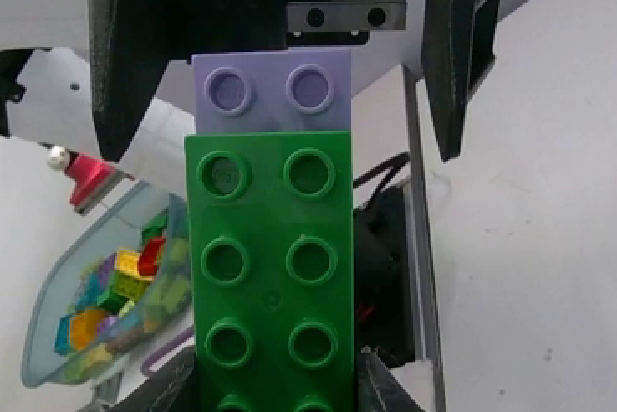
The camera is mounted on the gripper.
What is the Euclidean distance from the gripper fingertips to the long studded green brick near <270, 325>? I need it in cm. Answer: 2.5 centimetres
